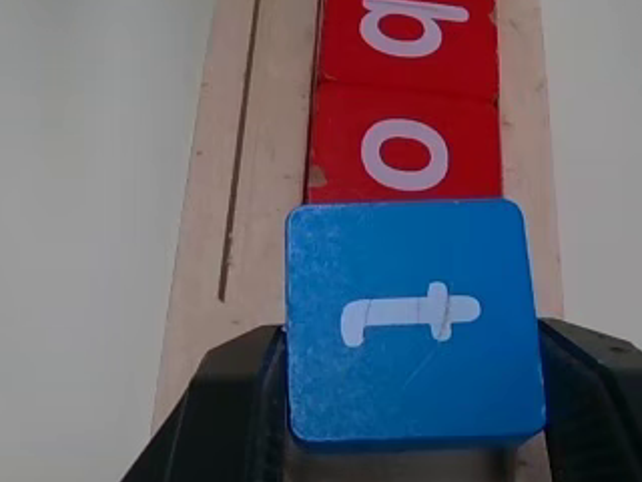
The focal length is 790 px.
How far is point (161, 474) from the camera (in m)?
0.070
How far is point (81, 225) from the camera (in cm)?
13.0
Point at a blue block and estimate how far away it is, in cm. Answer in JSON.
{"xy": [410, 294], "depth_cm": 9.7}
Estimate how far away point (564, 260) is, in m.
0.136
